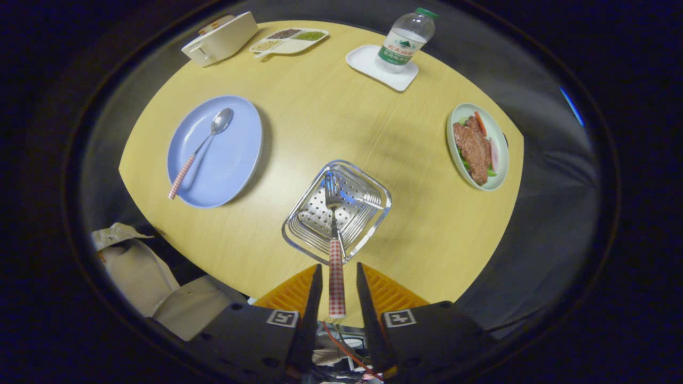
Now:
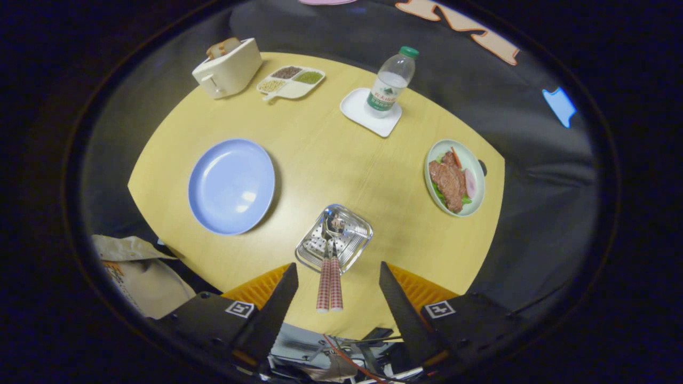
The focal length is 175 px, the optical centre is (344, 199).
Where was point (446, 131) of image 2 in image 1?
[467, 96]
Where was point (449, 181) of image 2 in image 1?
[474, 147]
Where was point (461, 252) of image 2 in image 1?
[480, 231]
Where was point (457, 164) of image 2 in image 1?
[482, 130]
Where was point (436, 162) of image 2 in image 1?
[460, 125]
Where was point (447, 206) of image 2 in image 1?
[471, 175]
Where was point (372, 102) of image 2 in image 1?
[385, 54]
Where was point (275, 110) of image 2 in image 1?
[268, 66]
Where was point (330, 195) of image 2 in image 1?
[332, 153]
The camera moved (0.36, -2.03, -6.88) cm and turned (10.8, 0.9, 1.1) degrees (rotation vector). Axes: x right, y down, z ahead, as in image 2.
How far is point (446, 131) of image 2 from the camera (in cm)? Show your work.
Match in image 1: (467, 96)
Lens distortion: too large to triangulate
Depth by eye ~ 37.9 cm
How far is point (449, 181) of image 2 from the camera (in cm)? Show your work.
Match in image 1: (474, 147)
Lens distortion: too large to triangulate
Depth by eye ~ 33.0 cm
